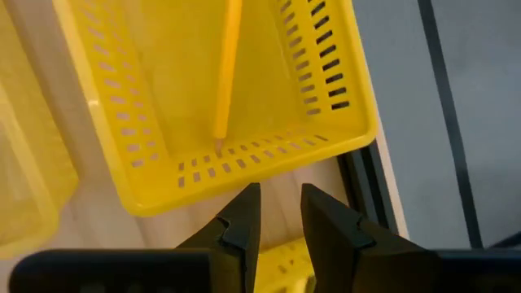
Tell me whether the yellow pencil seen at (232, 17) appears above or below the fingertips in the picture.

above

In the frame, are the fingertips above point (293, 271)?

yes

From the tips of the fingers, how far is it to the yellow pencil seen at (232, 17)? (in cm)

8.9 centimetres

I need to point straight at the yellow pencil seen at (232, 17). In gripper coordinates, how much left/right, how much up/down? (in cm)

left by 2.4 centimetres and up by 7.0 centimetres

